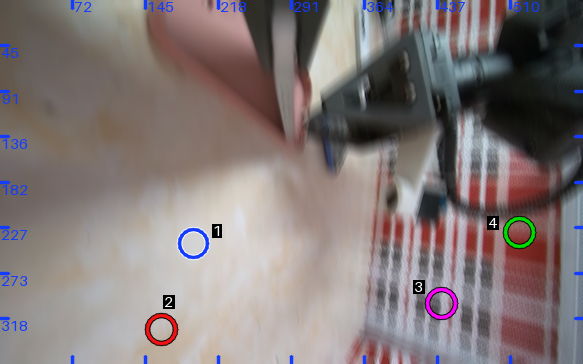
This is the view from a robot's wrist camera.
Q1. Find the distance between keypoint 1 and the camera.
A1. About 0.135m

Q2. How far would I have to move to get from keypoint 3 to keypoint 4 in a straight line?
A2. About 0.245m

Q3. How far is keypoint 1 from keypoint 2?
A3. About 0.044m

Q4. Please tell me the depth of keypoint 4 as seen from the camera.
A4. About 0.539m

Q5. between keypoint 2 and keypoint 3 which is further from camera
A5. Keypoint 3

